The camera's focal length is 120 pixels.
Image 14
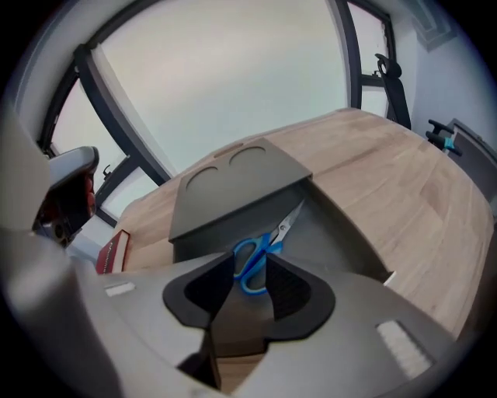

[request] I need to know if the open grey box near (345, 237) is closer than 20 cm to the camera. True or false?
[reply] true
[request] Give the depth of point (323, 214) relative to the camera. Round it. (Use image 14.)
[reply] 15 cm
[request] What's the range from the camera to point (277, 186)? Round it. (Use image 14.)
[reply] 16 cm
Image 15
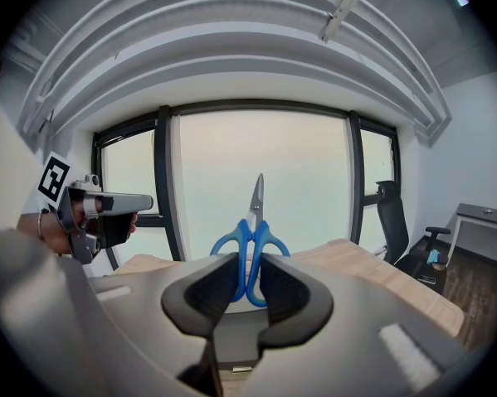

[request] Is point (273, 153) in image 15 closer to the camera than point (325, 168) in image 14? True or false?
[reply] false
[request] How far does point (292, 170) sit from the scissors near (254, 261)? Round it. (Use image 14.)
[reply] 14 cm
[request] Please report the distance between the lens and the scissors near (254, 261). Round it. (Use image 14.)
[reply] 14 cm
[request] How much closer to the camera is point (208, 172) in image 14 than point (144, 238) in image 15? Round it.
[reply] 69 cm
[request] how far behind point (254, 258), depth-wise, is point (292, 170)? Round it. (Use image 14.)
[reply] 3 cm
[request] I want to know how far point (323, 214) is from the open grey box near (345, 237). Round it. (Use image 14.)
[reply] 4 cm
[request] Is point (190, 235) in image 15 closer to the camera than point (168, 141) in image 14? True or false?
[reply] false
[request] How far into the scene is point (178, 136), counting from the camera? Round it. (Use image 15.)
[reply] 87 cm
